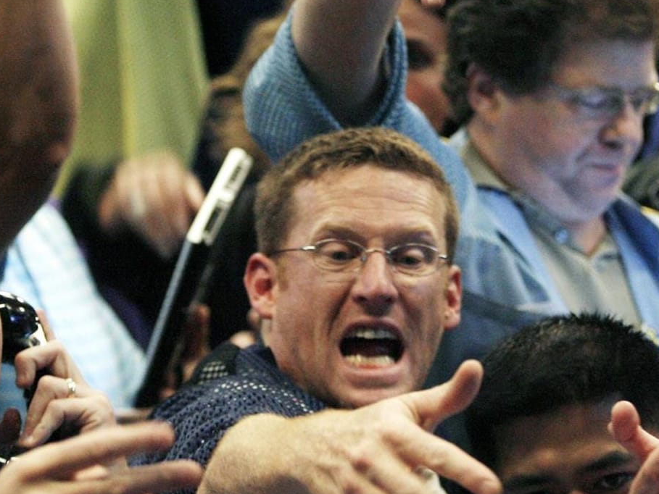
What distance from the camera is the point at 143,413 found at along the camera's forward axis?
262 inches

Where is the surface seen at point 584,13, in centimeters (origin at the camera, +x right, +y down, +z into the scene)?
(53, -49, 742)

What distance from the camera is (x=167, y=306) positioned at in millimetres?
7265

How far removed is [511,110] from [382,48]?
3.32ft

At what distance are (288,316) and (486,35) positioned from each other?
5.90 ft

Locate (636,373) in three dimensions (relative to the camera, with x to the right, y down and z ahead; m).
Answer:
(0.52, 0.21, 6.01)

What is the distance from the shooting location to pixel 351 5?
6238 mm

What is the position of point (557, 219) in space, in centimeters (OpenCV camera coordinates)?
(48, -6, 755)

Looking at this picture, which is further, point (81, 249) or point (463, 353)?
point (81, 249)

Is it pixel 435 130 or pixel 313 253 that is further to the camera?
pixel 435 130

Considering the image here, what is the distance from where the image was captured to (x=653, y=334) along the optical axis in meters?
7.30

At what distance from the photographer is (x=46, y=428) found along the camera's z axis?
5.16m

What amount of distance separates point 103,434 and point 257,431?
0.79 meters

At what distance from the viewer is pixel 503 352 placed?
6149 mm

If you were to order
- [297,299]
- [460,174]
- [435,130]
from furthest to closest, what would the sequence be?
[435,130]
[460,174]
[297,299]

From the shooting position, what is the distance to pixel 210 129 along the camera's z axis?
9053 mm

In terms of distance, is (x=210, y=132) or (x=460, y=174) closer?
(x=460, y=174)

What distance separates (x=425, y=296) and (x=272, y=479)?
1.49 metres

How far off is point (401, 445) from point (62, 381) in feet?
5.02

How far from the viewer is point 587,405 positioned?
19.3ft

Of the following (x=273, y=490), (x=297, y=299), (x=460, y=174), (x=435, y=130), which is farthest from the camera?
(x=435, y=130)

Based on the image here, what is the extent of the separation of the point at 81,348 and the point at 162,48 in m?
2.36

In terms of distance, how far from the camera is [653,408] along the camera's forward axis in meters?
5.98
